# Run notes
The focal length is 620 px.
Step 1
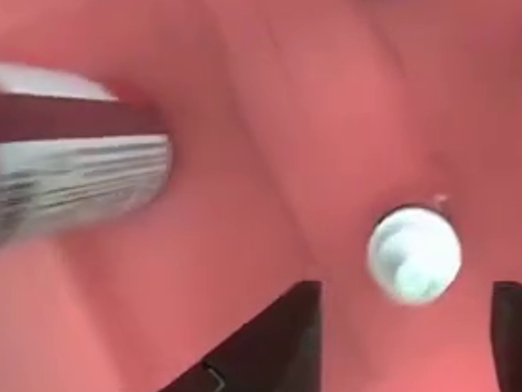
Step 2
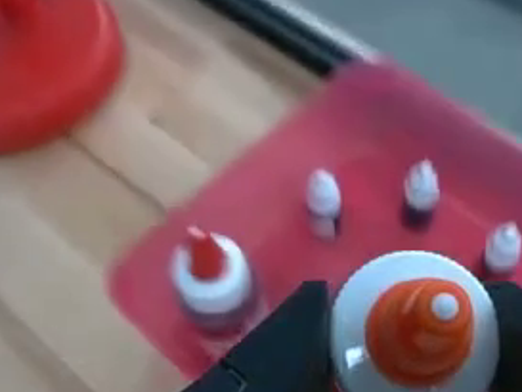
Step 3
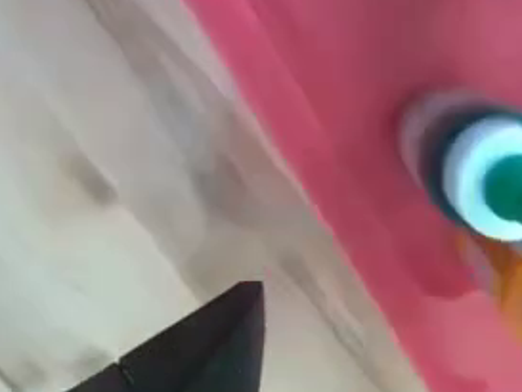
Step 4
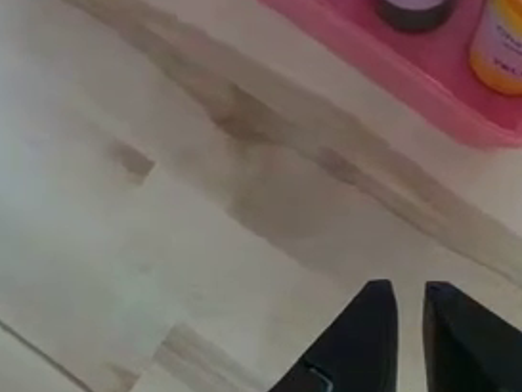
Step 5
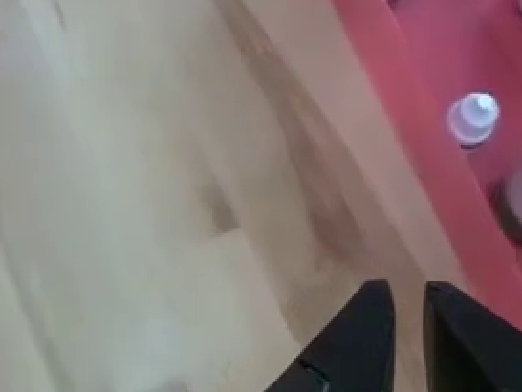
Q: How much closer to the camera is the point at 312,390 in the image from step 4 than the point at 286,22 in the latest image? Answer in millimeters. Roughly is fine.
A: 218
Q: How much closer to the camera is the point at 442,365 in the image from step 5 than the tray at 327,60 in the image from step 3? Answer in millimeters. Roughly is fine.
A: 140
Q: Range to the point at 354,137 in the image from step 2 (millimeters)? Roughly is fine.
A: 381
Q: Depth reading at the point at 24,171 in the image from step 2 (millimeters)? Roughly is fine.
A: 400
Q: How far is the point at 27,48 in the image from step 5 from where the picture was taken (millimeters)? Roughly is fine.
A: 287
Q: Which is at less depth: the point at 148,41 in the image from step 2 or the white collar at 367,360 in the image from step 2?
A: white collar at 367,360 in the image from step 2
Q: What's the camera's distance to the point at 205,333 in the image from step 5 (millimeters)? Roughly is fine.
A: 250
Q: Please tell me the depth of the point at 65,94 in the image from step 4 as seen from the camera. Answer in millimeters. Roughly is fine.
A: 269
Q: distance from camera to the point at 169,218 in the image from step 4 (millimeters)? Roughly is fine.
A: 254
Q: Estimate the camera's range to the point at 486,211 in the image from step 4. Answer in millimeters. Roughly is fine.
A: 229
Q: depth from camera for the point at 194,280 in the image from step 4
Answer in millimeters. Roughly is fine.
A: 248
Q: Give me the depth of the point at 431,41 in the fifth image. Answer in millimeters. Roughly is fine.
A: 281
